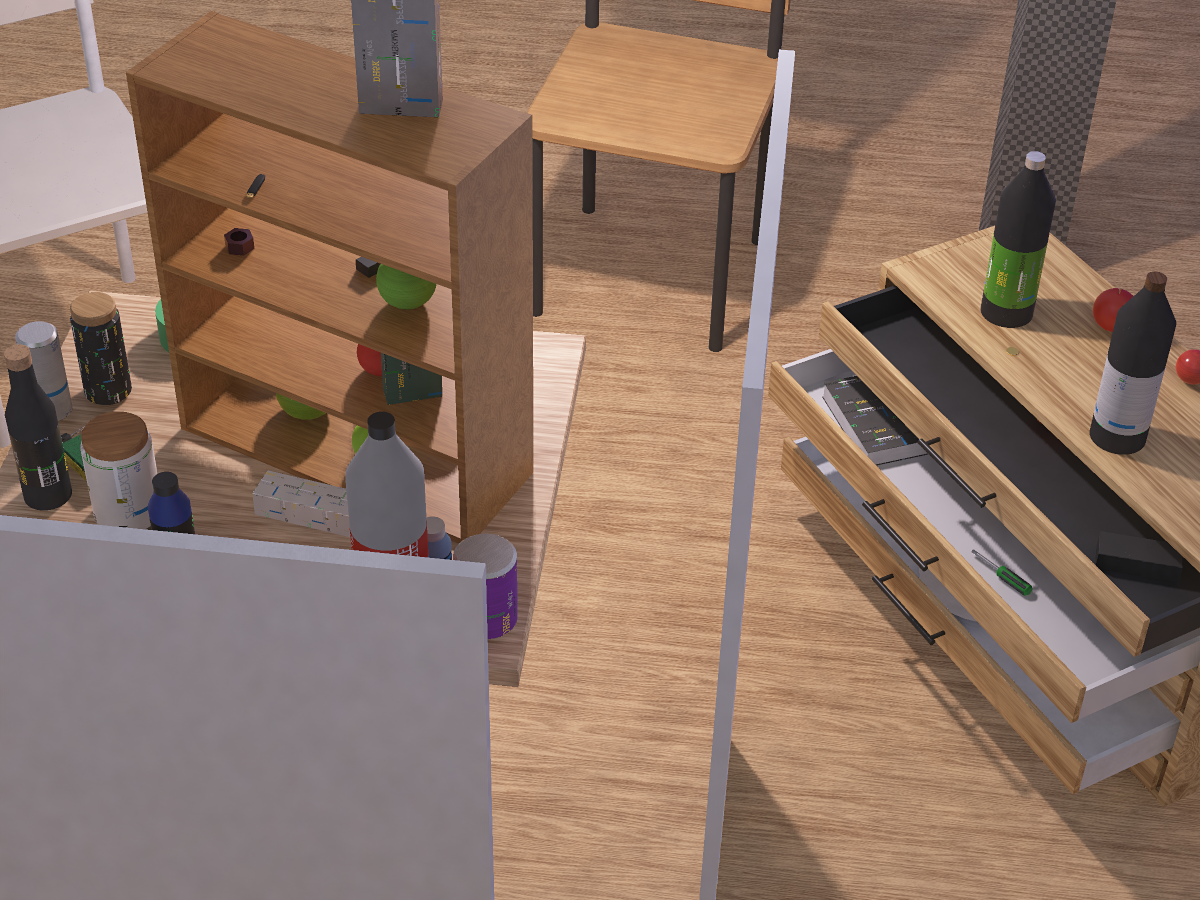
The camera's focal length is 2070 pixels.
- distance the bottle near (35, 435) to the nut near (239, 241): 34 cm
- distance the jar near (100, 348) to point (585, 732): 114 cm
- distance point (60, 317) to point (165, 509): 189 cm
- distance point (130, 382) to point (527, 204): 69 cm
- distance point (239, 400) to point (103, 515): 28 cm
